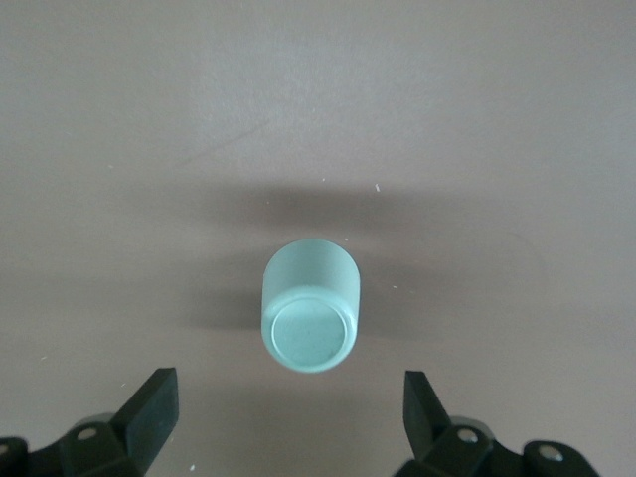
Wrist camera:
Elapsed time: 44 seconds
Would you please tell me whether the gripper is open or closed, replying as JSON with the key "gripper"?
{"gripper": "open"}

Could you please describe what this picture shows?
A smooth, rounded cylindrical object rests on a plain, pale surface, with two dark gripper fingers visible at the bottom of the view.

distance from camera to the spot at (127, 100), in inches?
10.7

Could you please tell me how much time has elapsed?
The elapsed time is 44 seconds.

Please report the distance between the lens and the cup at (311, 306). (Unit: inches)
8.6

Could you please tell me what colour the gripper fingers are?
Black

